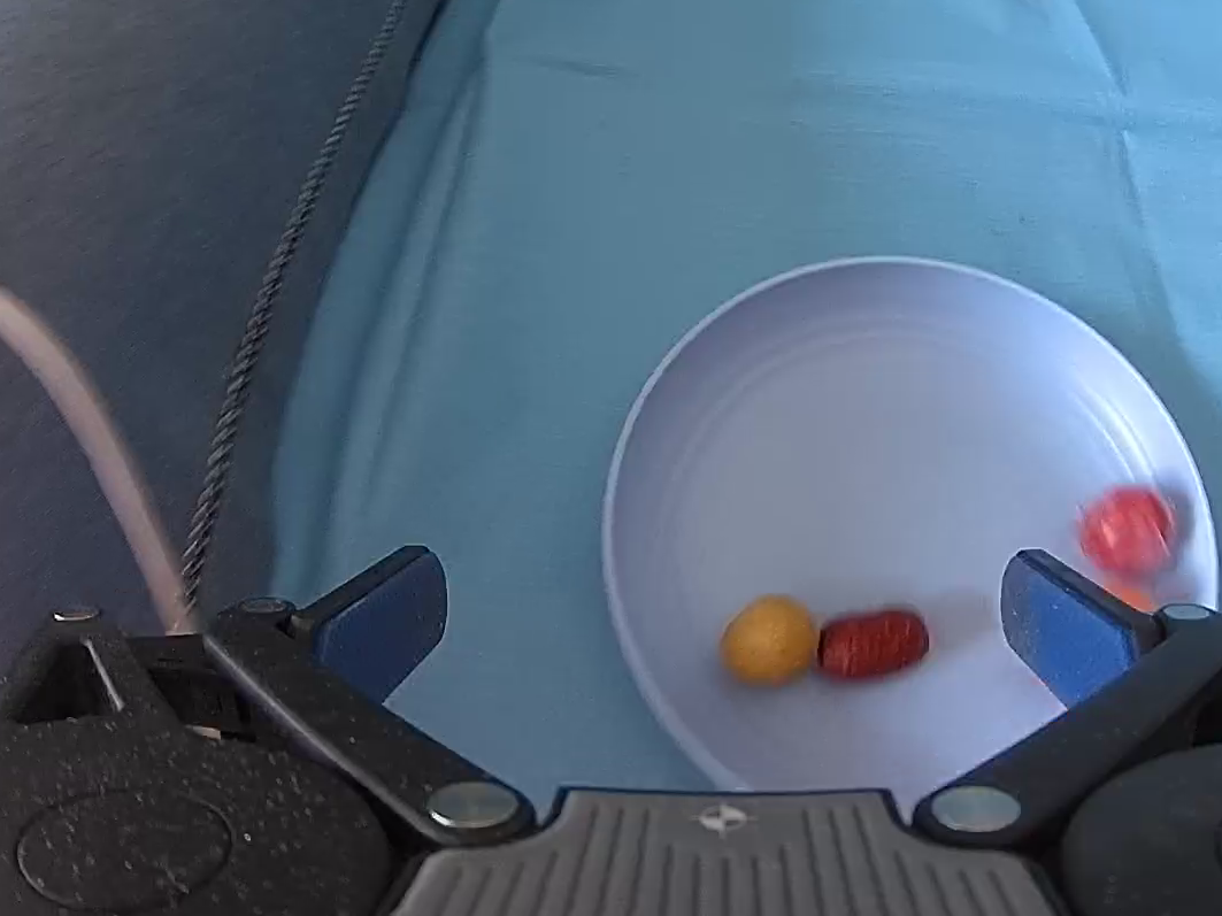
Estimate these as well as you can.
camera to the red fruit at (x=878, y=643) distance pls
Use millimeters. Its depth is about 226 millimeters.
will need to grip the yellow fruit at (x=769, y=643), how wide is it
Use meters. 0.027 meters or so.
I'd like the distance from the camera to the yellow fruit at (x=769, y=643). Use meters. 0.225 meters from the camera.
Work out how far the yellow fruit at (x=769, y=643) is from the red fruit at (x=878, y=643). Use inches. I get 1.2 inches.
